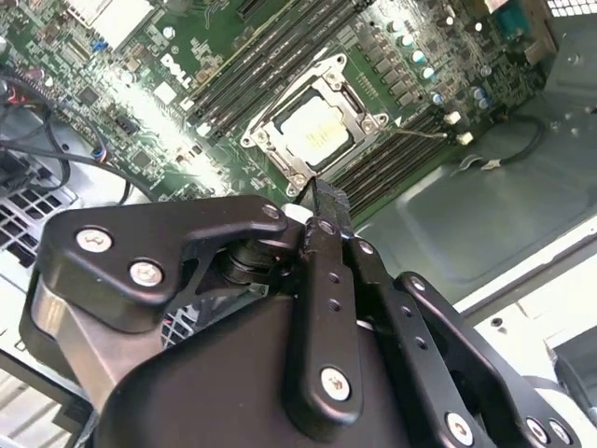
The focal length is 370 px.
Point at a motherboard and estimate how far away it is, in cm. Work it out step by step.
Pixel: (215, 97)
Opposite edges: (77, 111), (511, 111)
Size in the image = 511 − 77 = 434 px
True size ≈ 34.2 cm
Distance from the camera = focal length × true size / size in the image = 370 × 34.2 / 434 = 29.2 cm
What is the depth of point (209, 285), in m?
0.108
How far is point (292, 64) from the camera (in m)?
0.275
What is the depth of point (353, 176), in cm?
31.4
